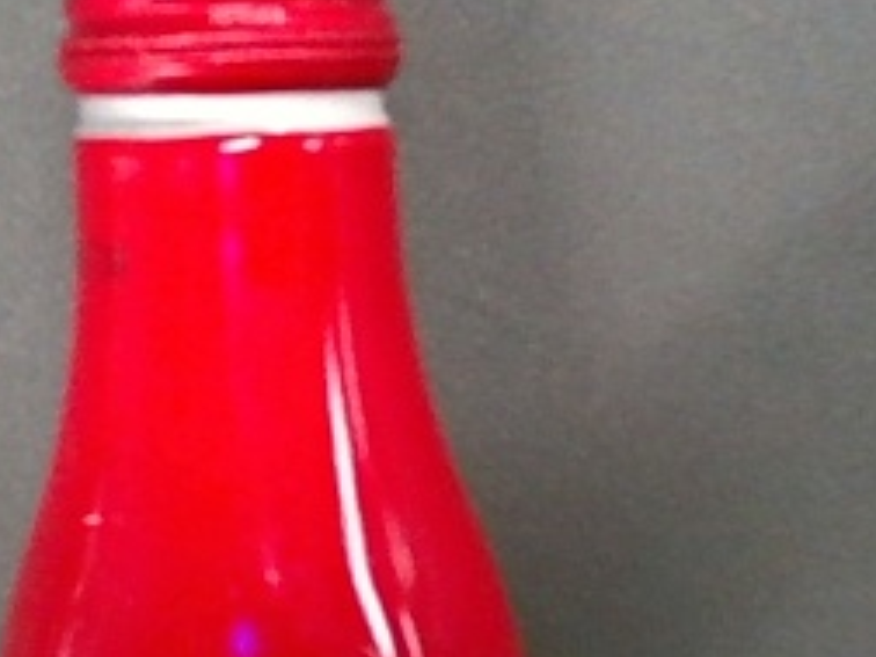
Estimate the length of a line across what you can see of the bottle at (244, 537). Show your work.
Physical size ≈ 3.8 cm
Edge pixels: (33, 537), (481, 537)
Apparent size = 481 - 33 = 448 px
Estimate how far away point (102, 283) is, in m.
0.11
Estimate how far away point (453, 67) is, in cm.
13.6
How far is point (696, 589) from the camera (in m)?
0.15
